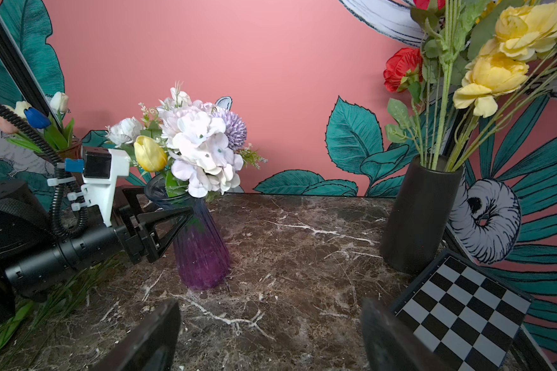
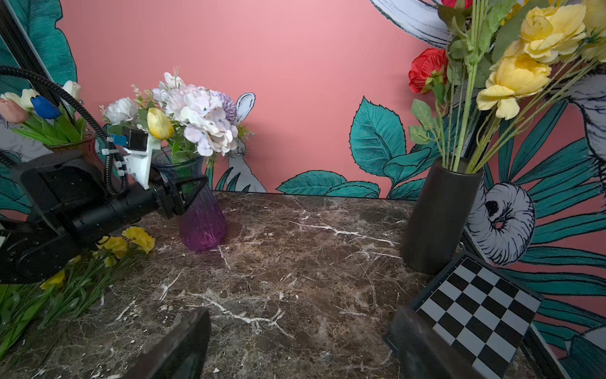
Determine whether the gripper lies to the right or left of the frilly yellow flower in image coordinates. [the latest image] Left.
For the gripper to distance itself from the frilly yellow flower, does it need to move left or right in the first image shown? Left.
